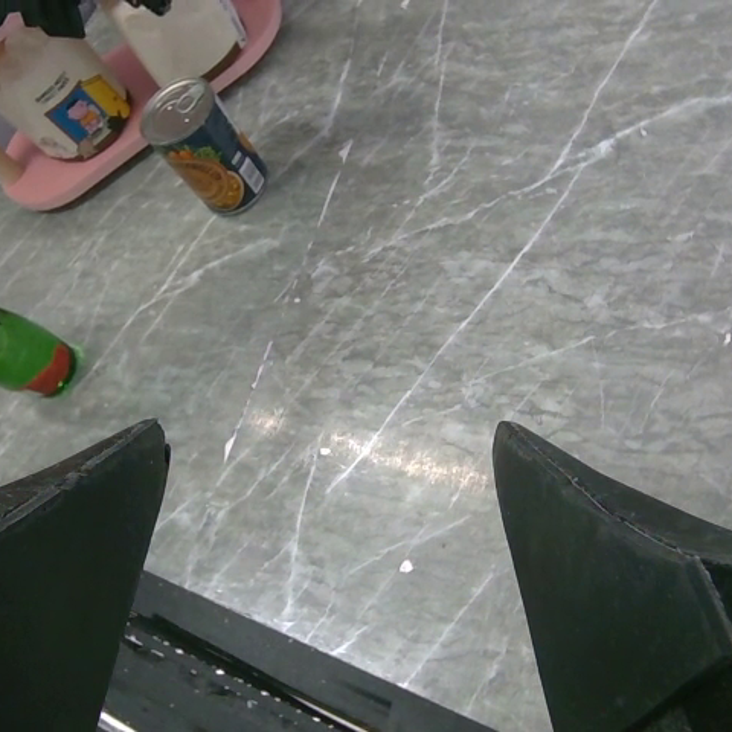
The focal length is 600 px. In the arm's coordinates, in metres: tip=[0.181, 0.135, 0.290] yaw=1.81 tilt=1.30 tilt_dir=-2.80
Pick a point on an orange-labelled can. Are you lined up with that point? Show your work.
Orange-labelled can: pixel (203, 145)
Spot straight below the gripper: (500, 553)
Error right in the image: about -0.207 m
Error up in the image: about 0.337 m
Image right, in the arm's axes = (cos(yaw), sin(yaw)) = (cos(1.81), sin(1.81)) = (-0.237, 0.972)
Image up, in the arm's axes = (-sin(yaw), cos(yaw)) = (-0.972, -0.237)
Move = error right * image right + error up * image up = -0.207 * (-0.237, 0.972) + 0.337 * (-0.972, -0.237) = (-0.279, -0.281) m
New position = tip + move = (0.181, 0.135) + (-0.279, -0.281) = (-0.098, -0.146) m
Length of the move = sqrt((-0.279)^2 + (-0.281)^2) = 0.396 m
Lined up (within 0.02 m)? 0.396 >= 0.02, so no
